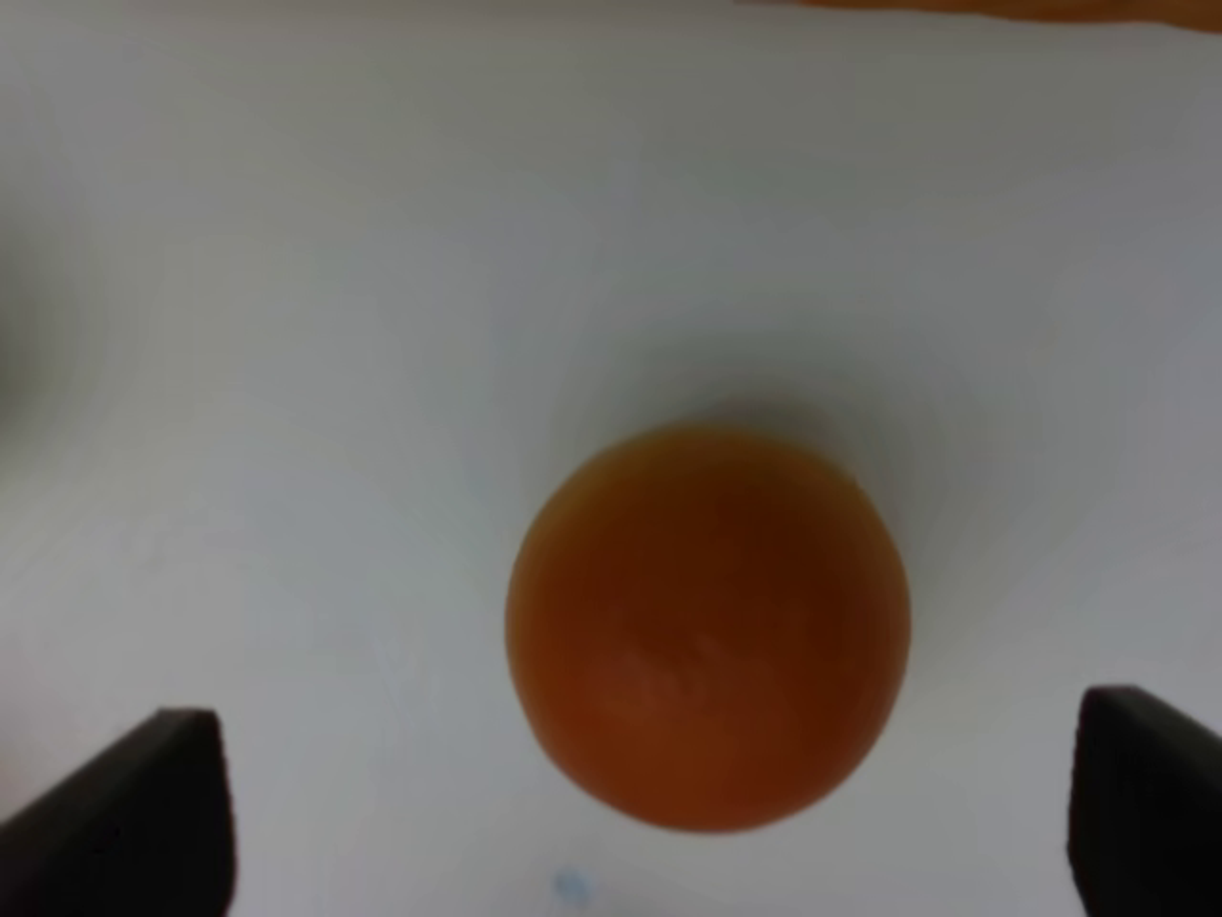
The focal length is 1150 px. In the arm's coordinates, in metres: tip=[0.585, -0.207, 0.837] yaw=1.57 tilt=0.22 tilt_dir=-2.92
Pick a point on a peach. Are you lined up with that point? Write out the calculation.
Peach: pixel (705, 619)
Going straight down, the gripper lands at: (657, 595)
Gap right in the image ≈ 0.007 m
Gap up in the image ≈ -0.003 m
Image right, in the arm's axes = (cos(yaw), sin(yaw)) = (cos(1.57), sin(1.57)) = (0.001, 1.000)
Image up, in the arm's axes = (-sin(yaw), cos(yaw)) = (-1.000, 0.001)
Move = gap right · image right + gap up · image up = 0.007 · (0.001, 1.000) + (-0.003) · (-1.000, 0.001) = (0.003, 0.007) m
Target = tip + move = (0.585, -0.207) + (0.003, 0.007) = (0.588, -0.200) m
Distance to move = √(0.003² + 0.007²) = 0.008 m
Lined up (within 0.02 m)? 0.008 < 0.02, so yes
